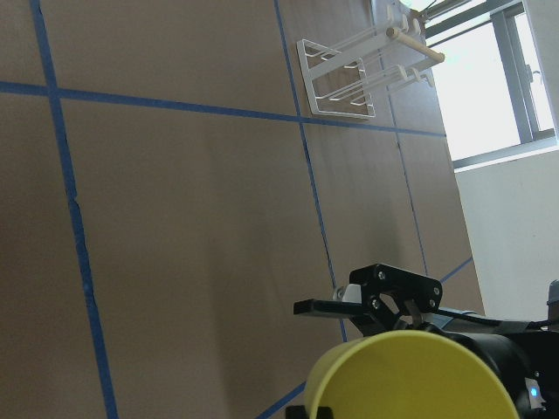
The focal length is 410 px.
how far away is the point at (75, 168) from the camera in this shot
Roughly 38.3 cm
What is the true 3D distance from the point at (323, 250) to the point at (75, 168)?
Roughly 40.5 cm
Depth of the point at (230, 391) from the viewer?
Roughly 47.5 cm
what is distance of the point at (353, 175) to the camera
Roughly 79.2 cm
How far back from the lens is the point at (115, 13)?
Roughly 44.5 cm
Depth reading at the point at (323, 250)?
Roughly 67.1 cm
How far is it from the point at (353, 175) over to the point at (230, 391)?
Roughly 46.9 cm
